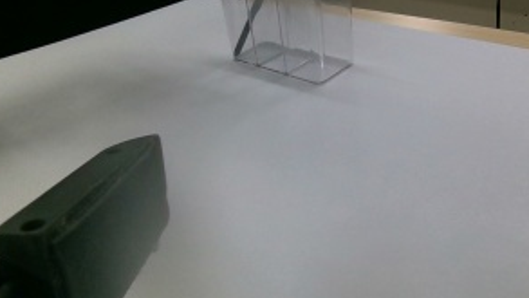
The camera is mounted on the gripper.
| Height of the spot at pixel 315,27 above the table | 56 millimeters. |
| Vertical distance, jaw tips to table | 103 millimeters. |
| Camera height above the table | 170 millimeters. |
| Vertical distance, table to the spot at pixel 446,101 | 0 millimeters. |
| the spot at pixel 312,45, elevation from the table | 40 millimeters. |
